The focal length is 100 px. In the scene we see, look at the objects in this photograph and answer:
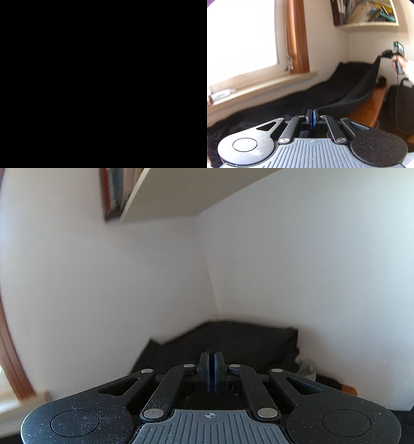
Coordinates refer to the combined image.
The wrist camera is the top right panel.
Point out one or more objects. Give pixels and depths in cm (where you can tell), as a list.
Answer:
- black garment (343, 88): 57.6 cm
- cable (398, 90)
- pale sill (262, 85): 40.4 cm

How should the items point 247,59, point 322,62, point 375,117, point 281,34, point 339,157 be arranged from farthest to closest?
point 322,62
point 281,34
point 247,59
point 375,117
point 339,157

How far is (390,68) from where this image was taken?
70.8 centimetres

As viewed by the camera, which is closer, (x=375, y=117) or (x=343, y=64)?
(x=375, y=117)

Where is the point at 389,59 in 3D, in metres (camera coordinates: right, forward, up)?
(0.731, 0.696, 0.260)

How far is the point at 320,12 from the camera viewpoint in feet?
1.902

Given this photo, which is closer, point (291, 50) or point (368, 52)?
point (291, 50)

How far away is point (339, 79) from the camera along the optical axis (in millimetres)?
732

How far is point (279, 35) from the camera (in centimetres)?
52.5

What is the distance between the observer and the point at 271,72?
1.782 ft

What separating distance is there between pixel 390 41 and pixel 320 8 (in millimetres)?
702

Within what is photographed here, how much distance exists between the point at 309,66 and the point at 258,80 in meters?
0.325

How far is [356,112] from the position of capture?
1.160 ft

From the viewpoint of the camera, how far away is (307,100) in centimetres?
45.6

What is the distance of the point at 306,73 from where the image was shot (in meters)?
0.572

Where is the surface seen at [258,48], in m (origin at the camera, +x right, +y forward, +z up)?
(-0.326, 0.470, 0.228)

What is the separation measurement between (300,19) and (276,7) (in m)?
0.218

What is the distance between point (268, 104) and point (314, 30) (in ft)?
1.759
